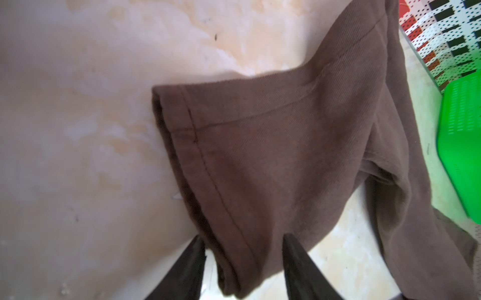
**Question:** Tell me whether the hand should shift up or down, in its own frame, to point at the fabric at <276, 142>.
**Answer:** up

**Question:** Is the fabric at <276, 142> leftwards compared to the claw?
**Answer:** no

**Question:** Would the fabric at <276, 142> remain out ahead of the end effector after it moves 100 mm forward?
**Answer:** no

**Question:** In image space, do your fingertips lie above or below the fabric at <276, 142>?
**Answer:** below

